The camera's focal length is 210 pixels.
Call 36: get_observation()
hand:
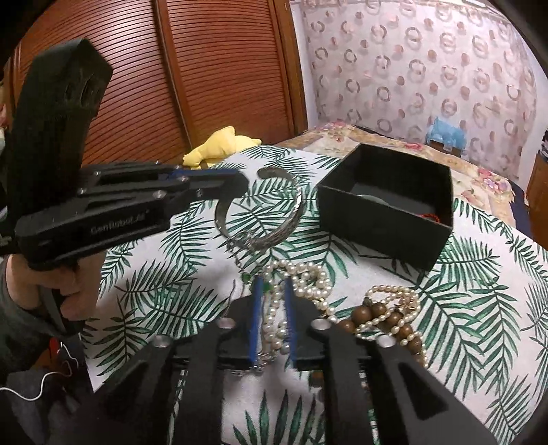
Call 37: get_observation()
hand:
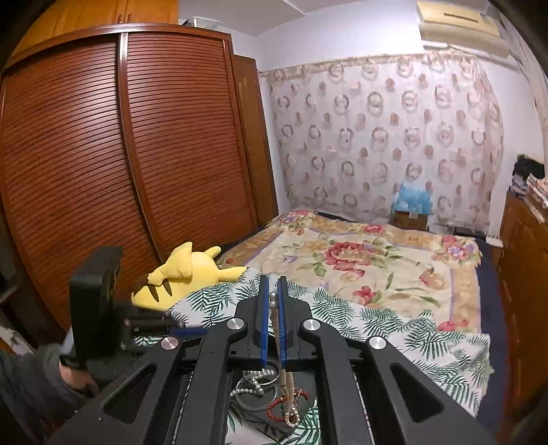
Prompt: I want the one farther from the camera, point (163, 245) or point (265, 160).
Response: Point (265, 160).

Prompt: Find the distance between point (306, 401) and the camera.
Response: About 24.0 cm.

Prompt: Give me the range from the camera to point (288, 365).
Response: About 6.9 cm.

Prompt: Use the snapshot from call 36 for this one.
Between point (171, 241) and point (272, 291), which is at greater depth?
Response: Point (171, 241).

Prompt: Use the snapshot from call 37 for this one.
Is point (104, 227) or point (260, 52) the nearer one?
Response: Point (104, 227).

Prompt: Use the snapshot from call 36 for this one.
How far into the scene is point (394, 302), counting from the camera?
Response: About 14.7 cm.

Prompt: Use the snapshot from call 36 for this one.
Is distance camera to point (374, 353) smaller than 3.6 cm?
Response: No.

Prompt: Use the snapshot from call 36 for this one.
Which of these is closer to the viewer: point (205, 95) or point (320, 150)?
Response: Point (205, 95).

